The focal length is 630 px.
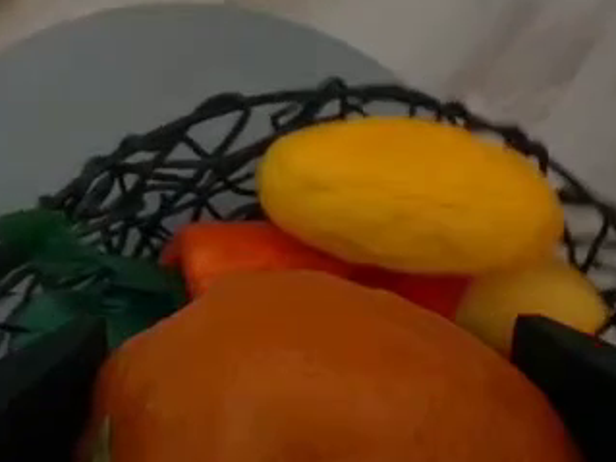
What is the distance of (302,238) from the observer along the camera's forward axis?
22.5 centimetres

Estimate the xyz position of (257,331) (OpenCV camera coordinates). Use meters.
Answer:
(-0.007, 0.013, 0.080)

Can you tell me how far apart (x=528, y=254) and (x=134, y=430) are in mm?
184

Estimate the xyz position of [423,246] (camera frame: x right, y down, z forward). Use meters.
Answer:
(0.039, 0.005, 0.216)

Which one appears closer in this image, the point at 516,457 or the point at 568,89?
the point at 516,457

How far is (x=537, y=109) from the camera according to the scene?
1.309 ft

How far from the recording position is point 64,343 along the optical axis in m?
0.088

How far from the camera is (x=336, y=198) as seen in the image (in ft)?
0.696

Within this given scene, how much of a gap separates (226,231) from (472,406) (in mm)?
159

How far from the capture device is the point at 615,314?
0.923ft

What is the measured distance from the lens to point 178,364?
0.077 m

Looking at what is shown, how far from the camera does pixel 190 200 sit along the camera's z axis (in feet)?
0.849

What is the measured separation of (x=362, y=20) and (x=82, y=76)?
16.1 centimetres

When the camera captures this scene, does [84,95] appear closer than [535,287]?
No

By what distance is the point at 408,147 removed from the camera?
0.218m

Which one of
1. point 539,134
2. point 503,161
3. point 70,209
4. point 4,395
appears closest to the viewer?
point 4,395

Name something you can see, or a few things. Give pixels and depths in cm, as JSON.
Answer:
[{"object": "orange", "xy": [333, 435], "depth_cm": 7.0}]
